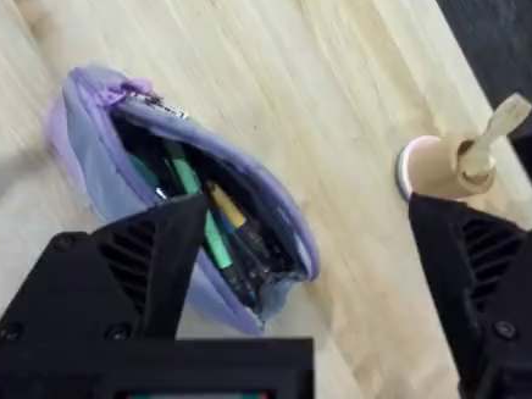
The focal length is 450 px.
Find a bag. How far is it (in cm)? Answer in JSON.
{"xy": [112, 125], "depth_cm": 26.5}
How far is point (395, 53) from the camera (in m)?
0.48
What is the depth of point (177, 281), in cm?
15.3
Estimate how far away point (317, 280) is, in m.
0.39
